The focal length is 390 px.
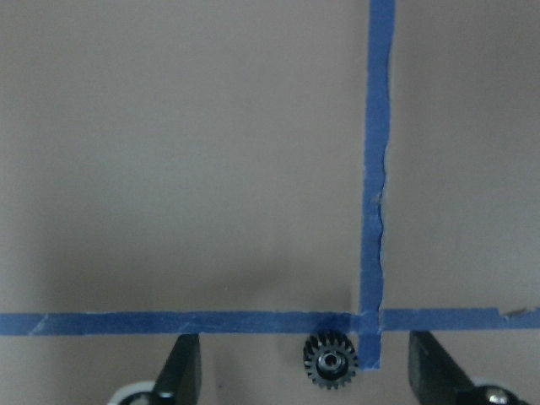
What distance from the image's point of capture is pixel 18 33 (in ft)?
0.492

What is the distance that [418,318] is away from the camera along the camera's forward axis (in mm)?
167

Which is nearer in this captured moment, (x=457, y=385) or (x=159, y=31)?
(x=457, y=385)

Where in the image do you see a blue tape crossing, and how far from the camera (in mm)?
(370, 319), 166 mm

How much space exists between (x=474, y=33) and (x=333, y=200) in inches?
3.34

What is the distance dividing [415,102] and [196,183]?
0.093 meters

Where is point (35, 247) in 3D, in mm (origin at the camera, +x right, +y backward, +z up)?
(-98, -161, -18)

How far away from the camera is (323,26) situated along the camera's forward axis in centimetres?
15.1

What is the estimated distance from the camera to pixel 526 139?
0.517ft

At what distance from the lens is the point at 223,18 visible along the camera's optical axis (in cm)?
15.0

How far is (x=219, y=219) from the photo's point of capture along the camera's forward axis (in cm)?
16.0

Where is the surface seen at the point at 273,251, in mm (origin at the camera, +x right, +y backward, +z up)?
(1, -162, -20)

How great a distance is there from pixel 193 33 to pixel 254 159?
54 millimetres

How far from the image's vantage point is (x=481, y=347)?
0.553ft

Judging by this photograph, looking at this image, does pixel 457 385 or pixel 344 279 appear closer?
pixel 457 385

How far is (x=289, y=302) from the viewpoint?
0.542ft
